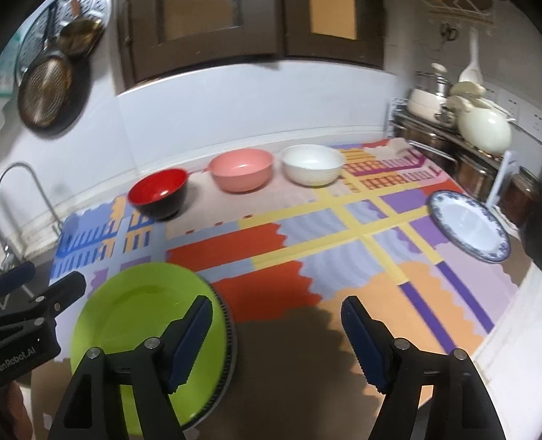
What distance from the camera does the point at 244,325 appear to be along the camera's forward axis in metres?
0.218

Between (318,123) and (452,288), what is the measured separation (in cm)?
49.3

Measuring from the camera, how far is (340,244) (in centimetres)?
30.3

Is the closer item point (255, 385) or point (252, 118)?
point (255, 385)

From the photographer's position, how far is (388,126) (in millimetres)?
581

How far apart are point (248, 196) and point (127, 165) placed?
0.310 metres

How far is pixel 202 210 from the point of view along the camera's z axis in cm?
38.7

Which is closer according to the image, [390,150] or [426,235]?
[426,235]

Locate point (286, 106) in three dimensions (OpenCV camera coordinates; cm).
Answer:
(3.6, -27.7, 49.1)

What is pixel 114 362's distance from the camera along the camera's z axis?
2.20 inches

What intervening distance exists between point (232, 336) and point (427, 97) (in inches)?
26.81

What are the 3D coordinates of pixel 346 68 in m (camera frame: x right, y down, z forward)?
(0.191, -0.404, 0.462)

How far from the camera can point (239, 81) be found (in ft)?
1.374

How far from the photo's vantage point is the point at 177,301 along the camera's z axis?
23.1cm

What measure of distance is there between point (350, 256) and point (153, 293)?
0.263 meters

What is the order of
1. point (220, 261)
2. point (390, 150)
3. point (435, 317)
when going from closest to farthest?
point (435, 317) < point (220, 261) < point (390, 150)

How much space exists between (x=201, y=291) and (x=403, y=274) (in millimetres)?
256

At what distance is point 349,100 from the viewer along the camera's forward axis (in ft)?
1.723

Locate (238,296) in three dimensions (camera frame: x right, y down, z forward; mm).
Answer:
(-38, 89, 248)

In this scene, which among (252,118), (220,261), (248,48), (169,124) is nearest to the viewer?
(220,261)

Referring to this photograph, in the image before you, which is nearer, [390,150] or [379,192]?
[379,192]

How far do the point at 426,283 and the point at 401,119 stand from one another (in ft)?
1.692

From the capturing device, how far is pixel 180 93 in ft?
1.278
